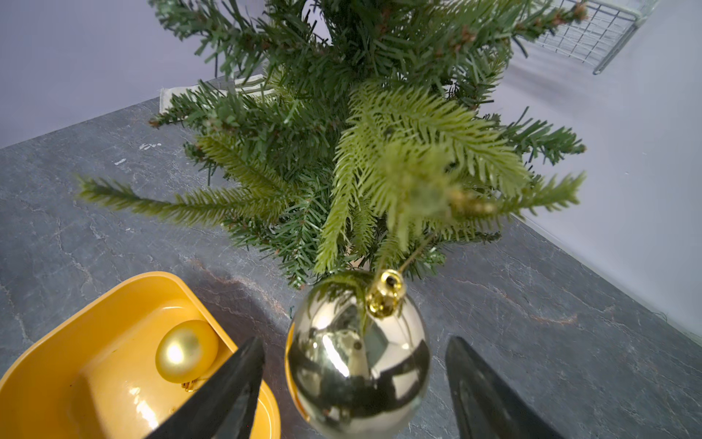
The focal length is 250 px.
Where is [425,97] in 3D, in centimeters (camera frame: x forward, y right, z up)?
(11.8, 3.5, 5.2)

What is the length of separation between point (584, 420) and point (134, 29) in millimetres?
975

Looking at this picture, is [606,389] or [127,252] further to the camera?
[127,252]

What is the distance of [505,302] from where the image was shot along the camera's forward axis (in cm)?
36.8

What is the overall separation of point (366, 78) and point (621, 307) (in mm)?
511

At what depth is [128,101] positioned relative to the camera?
57.2 cm

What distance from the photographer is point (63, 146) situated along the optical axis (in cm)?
47.2

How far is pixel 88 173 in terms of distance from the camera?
44.1 cm

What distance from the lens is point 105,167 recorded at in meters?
0.45

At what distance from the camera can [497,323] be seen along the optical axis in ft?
1.14

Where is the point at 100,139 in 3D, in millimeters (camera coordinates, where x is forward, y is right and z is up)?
(491, -506, 138)

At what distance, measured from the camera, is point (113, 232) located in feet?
1.25

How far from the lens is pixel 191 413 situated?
0.06 meters

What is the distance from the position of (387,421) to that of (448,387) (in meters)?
0.28

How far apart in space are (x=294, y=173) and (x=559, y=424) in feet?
1.31

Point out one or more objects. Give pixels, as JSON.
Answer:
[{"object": "shiny gold ornament", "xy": [357, 365]}]

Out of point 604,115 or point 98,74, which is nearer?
point 604,115

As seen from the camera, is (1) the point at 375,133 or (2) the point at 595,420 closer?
(1) the point at 375,133
